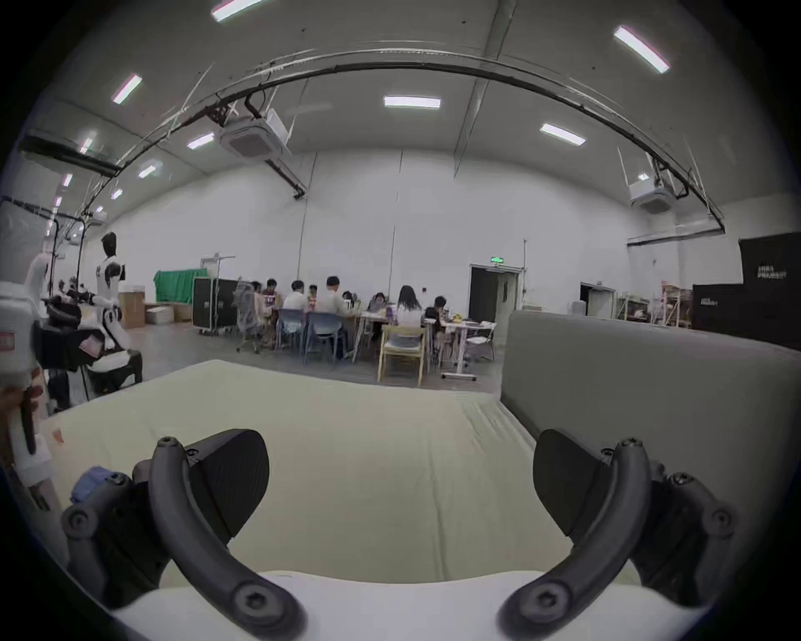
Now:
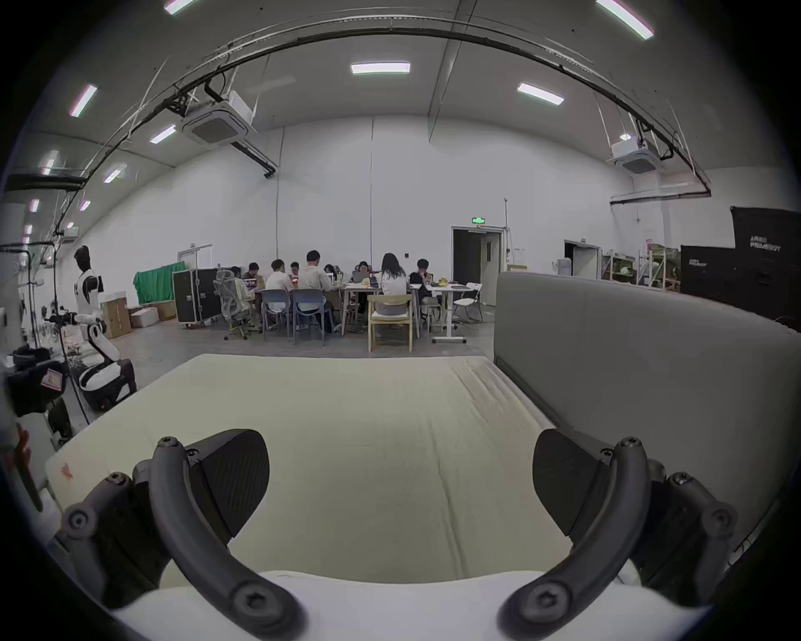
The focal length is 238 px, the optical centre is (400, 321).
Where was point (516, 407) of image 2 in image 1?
[518, 442]
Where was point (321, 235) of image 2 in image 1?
[342, 261]
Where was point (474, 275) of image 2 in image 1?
[489, 314]
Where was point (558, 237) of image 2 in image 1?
[574, 279]
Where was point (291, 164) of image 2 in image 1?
[320, 188]
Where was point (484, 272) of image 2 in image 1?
[499, 312]
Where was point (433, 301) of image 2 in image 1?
[446, 336]
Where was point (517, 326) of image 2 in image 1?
[524, 364]
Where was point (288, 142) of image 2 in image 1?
[319, 166]
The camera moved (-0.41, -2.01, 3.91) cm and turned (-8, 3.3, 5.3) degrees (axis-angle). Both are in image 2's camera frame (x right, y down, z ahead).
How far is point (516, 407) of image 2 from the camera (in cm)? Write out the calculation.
Match in image 1: (518, 442)
Lens distortion: too large to triangulate
Depth ≈ 81.7 cm
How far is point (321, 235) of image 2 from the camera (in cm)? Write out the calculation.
Match in image 1: (342, 261)
Lens distortion: small
Without the rotation = (342, 261) rotated by (8, -3.3, -5.3) degrees = (317, 230)
Parallax in y = 230 - 235 = -5 px, too small to triangulate
Depth ≈ 564.6 cm
